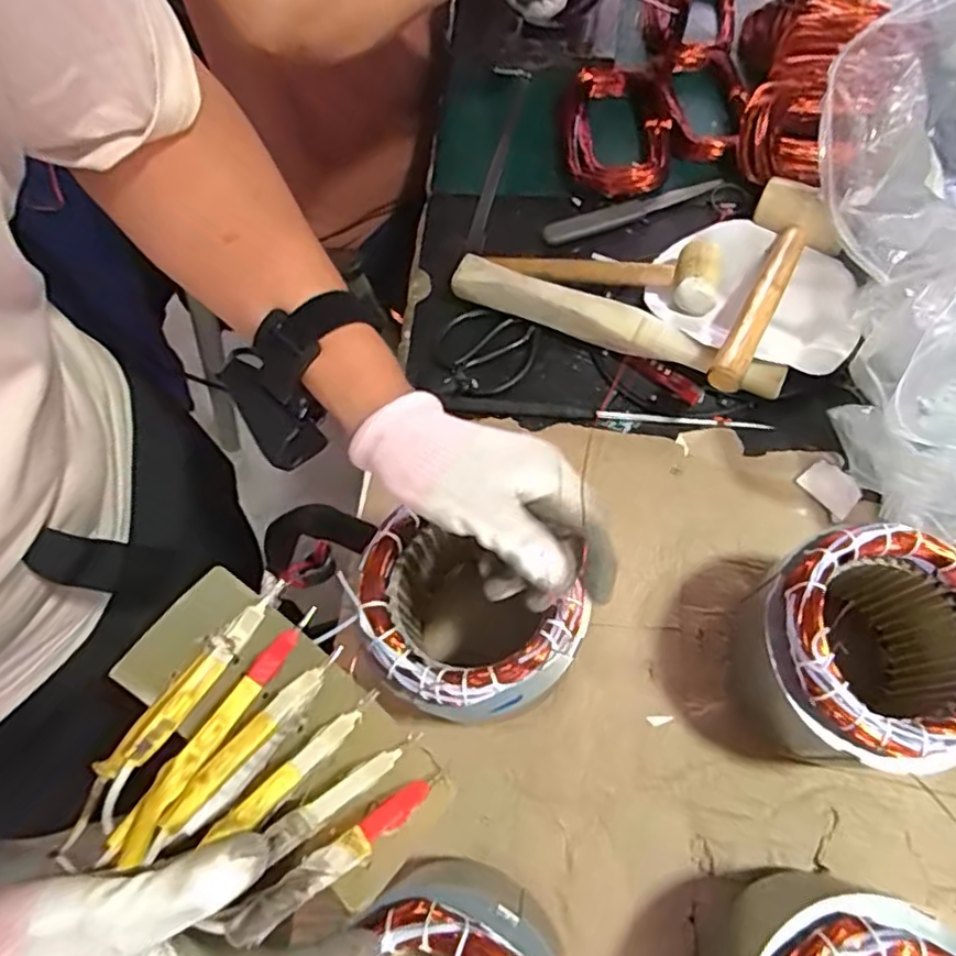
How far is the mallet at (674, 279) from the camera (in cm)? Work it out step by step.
Endpoints: (496, 263), (717, 247)
Actual span ~ 22.5 cm
Span in pixels = sqrt((717 - 496)**2 + (263 - 247)**2) = 222 px
Focal length ~ 670 px
Depth = focal length * actual span / span in pixels = 670 * 22.5 / 222 = 67.9 cm
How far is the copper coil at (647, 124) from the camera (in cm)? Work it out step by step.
Endpoints: (611, 62), (611, 200)
Actual span ~ 16.2 cm
Span in pixels = 200 - 62 = 138 px
Depth = focal length * actual span / span in pixels = 670 * 16.2 / 138 = 78.7 cm
